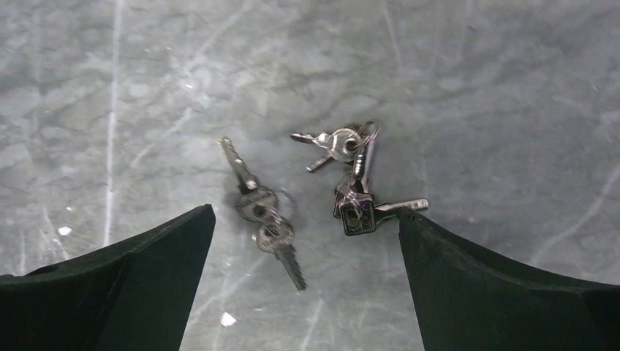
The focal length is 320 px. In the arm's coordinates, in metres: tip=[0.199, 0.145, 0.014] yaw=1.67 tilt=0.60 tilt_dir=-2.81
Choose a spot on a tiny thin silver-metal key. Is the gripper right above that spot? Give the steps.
Tiny thin silver-metal key: at (341, 142)
Where the gripper would land: (307, 207)
Error right in the image ≈ 0.016 m
Error up in the image ≈ 0.033 m
Image right, in the arm's axes = (cos(yaw), sin(yaw)) = (cos(1.67), sin(1.67)) = (-0.099, 0.995)
Image up, in the arm's axes = (-sin(yaw), cos(yaw)) = (-0.995, -0.099)
Move = error right · image right + error up · image up = 0.016 · (-0.099, 0.995) + 0.033 · (-0.995, -0.099) = (-0.034, 0.013) m
Goal = tip + move = (0.199, 0.145) + (-0.034, 0.013) = (0.165, 0.158) m
Distance to move = √((-0.034)² + 0.013²) = 0.036 m
Lined up (within 0.02 m)? 0.036 ≥ 0.02, so no
